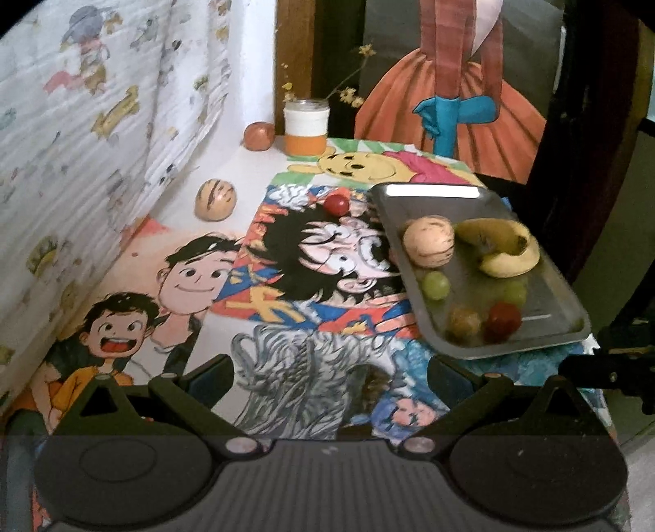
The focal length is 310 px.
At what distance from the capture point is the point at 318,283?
27.9 centimetres

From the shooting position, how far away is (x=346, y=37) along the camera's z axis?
604 millimetres

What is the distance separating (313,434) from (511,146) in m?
0.973

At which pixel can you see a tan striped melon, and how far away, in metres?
(428, 246), 0.274 metres

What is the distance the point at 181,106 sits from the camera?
0.303 metres

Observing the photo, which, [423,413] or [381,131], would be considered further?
[381,131]

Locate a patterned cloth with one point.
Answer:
(81, 143)

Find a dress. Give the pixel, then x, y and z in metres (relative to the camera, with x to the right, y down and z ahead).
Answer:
(400,102), at (0.194, -0.504, 0.721)

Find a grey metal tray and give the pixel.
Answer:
[545,311]

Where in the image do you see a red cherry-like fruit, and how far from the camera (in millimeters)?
[335,204], 362 millimeters

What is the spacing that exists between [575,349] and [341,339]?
229 millimetres

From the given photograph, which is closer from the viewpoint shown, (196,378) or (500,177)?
(196,378)

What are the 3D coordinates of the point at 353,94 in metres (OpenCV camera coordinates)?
(0.040, -0.326, 0.448)

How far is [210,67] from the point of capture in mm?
332

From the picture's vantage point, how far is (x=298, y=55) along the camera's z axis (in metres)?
0.485

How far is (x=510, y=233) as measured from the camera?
24.6 cm

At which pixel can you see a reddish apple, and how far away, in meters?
[258,137], 0.535 meters

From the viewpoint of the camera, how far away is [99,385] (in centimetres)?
6.8

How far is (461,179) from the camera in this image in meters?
0.519

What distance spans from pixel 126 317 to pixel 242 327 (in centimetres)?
11.3

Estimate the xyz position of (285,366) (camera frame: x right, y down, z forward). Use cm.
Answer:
(-3.1, 5.8, 20.5)

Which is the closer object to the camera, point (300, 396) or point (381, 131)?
point (300, 396)

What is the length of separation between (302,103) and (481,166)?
24.48 inches
